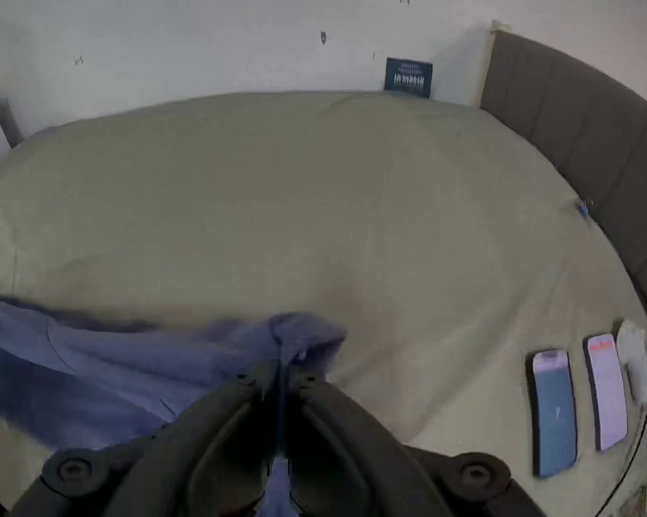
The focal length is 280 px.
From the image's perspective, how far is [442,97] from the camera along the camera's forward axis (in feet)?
2.909

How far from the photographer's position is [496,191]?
1.445ft

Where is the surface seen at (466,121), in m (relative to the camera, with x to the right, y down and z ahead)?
(0.421, -0.379, 0.665)

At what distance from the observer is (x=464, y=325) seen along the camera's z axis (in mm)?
287

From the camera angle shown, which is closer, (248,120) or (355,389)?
(355,389)

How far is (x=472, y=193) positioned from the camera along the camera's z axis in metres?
0.436

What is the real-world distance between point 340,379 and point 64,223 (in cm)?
53.0

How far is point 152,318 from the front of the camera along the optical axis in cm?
27.0

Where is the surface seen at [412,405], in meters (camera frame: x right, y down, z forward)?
(0.088, 0.139, 0.234)

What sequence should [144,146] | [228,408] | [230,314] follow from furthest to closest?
[144,146], [230,314], [228,408]

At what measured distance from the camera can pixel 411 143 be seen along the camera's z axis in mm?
543

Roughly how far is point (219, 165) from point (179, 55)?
653mm

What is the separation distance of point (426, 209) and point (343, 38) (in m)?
0.731

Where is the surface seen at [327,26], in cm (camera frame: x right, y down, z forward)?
(4.3, -75.3, 69.3)

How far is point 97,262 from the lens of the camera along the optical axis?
12.09 inches

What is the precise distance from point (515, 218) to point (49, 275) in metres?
0.756

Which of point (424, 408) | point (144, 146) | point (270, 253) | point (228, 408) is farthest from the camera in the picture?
point (144, 146)

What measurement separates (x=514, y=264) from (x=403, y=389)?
0.795 feet

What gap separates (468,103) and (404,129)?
58.4cm

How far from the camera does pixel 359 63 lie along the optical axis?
79.9cm

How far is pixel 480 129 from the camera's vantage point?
632mm

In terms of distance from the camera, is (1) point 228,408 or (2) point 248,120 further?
(2) point 248,120

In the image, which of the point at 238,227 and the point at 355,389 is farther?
the point at 238,227
